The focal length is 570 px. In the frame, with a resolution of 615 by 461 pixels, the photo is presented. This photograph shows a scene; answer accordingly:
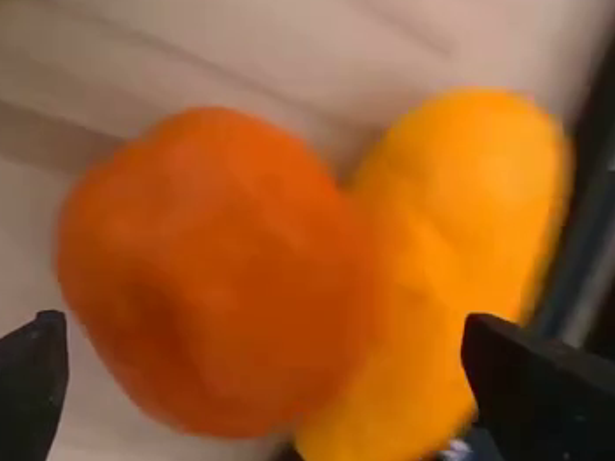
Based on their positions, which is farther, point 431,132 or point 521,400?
point 431,132

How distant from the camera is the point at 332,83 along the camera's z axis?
18.1cm

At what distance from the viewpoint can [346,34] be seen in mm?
180

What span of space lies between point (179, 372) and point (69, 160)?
7.4 centimetres

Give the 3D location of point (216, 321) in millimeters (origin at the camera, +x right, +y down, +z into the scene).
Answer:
(-18, 18, 108)

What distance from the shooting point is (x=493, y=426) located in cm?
10.3

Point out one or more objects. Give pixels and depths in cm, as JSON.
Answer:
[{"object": "yellow lemon", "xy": [447, 269], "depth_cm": 15.2}]

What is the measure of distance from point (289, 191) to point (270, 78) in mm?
67

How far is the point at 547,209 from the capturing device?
0.169 meters

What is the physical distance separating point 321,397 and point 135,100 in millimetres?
93

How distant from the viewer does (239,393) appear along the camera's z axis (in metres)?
0.113

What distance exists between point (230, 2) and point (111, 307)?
96 millimetres

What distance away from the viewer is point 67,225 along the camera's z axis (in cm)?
11.9

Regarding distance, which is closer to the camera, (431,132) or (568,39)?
(431,132)

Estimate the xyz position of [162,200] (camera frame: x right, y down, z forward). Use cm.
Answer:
(-2.9, -0.6, 10.9)

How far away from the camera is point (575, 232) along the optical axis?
0.736ft

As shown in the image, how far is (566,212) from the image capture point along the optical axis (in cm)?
22.3

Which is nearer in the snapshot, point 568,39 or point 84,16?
point 84,16
